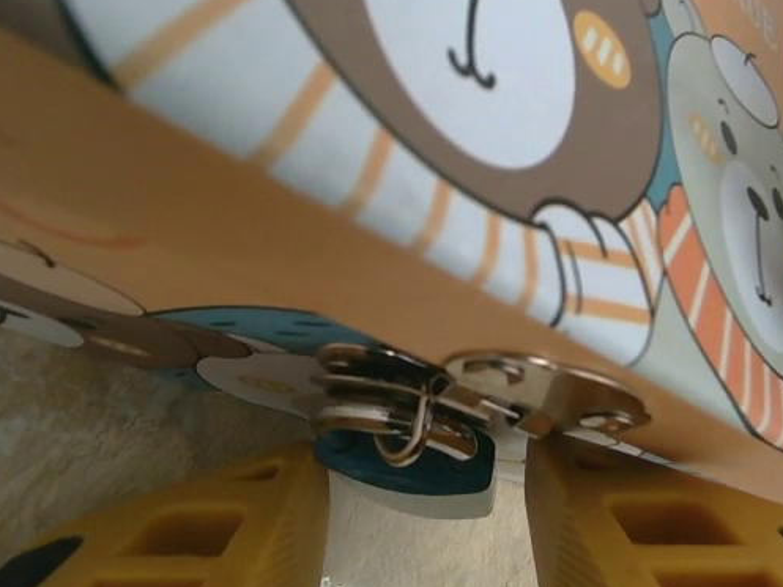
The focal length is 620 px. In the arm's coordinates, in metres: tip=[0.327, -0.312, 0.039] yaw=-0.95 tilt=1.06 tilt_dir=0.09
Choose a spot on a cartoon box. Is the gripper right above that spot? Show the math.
Cartoon box: at (440, 112)
Going straight down, the gripper lands at: (422, 462)
Error right in the image ≈ -0.043 m (measured in the arm's xy plane; from this camera angle, the point appears right of the landing spot)
Error up in the image ≈ 0.019 m
Image right, in the arm's axes = (cos(yaw), sin(yaw)) = (cos(-0.95), sin(-0.95)) = (0.582, -0.813)
Image up, in the arm's axes = (-sin(yaw), cos(yaw)) = (0.813, 0.582)
Move = error right * image right + error up * image up = -0.043 * (0.582, -0.813) + 0.019 * (0.813, 0.582) = (-0.010, 0.046) m
Goal = tip + move = (0.327, -0.312) + (-0.010, 0.046) = (0.317, -0.266) m
Length of the move = sqrt((-0.010)^2 + 0.046^2) = 0.047 m
Lined up (within 0.02 m)? 0.047 >= 0.02, so no
